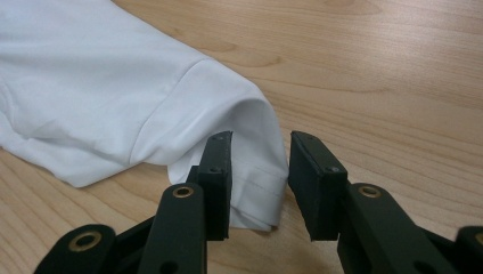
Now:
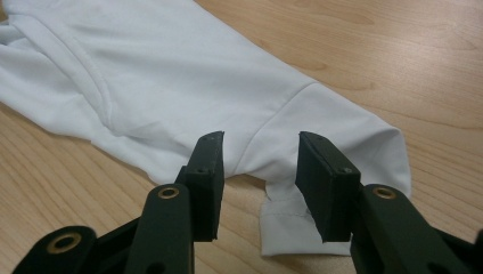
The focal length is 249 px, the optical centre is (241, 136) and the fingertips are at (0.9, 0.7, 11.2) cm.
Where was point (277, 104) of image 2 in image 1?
[168, 87]
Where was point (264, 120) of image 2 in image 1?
[156, 105]
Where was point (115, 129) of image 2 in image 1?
[21, 132]
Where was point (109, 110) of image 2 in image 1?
[12, 114]
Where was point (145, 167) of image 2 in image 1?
[49, 166]
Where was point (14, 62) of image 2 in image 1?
out of view
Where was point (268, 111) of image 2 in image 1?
[161, 95]
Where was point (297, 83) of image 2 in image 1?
[185, 62]
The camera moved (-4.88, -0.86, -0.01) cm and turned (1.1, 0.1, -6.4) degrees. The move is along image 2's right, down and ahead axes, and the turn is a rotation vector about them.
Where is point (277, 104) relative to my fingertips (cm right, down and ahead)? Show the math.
In image 1: (168, 87)
Lens distortion: small
Corrected for the turn = (168, 87) rotated by (-1.1, -0.1, 6.4) degrees = (173, 84)
Disparity in x = 173 - 277 = -104 px
Pixels from centre = 173 - 241 = -68 px
Depth = (focal length × move right - pixels from centre × move ahead) / disparity = (249 × (-4.88) - (-68) × (-0.01)) / (-104) = (-1215.12 - 0.68) / (-104) = -1215.8 / (-104) = 11.7 cm
Right of the camera = (x - centre x) × depth / focal length = (277 - 241) × 11.7 / 249 = 1.7 cm
Down from the camera = (y - centre y) × depth / focal length = (104 - 136) × 11.7 / 249 = -1.5 cm
Offset = (right, down, depth) - fingertips = (1.7, -1.5, 11.7) - (0.9, 0.7, 11.2) = (0.8, -2.2, 0.5) cm
Is that point where the fingertips would close? no
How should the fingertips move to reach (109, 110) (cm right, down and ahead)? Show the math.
In image 1: (12, 114)
Lens distortion: small
Corrected for the turn = (12, 114) rotated by (-1.1, -0.1, 6.4) degrees = (15, 93)
Disparity in x = 15 - 109 = -94 px
Pixels from centre = 15 - 241 = -226 px
Depth = (focal length × move right - pixels from centre × move ahead) / disparity = (249 × (-4.88) - (-226) × (-0.01)) / (-94) = (-1215.12 - 2.26) / (-94) = -1217.38 / (-94) = 13.0 cm
Right of the camera = (x - centre x) × depth / focal length = (109 - 241) × 13.0 / 249 = -6.9 cm
Down from the camera = (y - centre y) × depth / focal length = (110 - 136) × 13.0 / 249 = -1.4 cm
Offset = (right, down, depth) - fingertips = (-6.9, -1.4, 13.0) - (0.9, 0.7, 11.2) = (-7.8, -2.1, 1.8) cm
Is that point where the fingertips would close? no
